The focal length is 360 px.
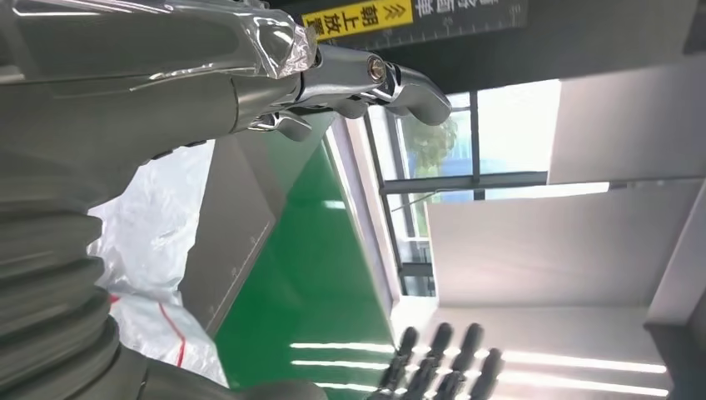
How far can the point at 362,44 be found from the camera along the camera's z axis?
304mm
